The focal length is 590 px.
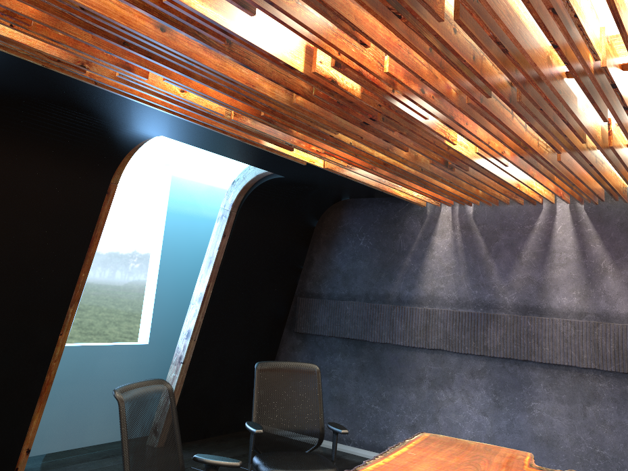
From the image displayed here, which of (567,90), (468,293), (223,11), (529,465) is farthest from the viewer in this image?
(468,293)

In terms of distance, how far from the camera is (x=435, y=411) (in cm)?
690

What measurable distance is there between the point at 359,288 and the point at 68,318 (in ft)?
11.4

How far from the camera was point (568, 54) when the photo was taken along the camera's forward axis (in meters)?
2.65

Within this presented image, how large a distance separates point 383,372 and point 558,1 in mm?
5675

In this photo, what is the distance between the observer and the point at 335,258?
7.90m

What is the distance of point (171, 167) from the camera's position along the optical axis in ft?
25.1

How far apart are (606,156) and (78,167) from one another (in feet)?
14.1

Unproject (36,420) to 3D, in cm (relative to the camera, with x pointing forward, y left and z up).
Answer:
(567, 252, -166)

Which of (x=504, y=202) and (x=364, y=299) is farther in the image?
(x=364, y=299)

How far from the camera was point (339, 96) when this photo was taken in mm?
3394

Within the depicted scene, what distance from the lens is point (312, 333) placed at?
793cm

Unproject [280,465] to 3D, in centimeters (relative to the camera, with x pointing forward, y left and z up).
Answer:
(448, 24, -162)

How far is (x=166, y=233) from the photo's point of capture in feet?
24.9

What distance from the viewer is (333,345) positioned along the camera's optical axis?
7762mm

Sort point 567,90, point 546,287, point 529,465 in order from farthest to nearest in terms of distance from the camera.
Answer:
point 546,287 → point 529,465 → point 567,90

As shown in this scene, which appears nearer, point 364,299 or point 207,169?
point 364,299

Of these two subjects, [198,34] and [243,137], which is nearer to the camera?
[198,34]

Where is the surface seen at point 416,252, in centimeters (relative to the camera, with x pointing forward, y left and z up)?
(724, -124, -19)

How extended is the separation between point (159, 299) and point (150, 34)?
5227mm

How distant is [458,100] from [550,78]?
579mm

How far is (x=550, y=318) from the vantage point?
6.27 metres

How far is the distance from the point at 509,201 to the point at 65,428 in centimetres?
537
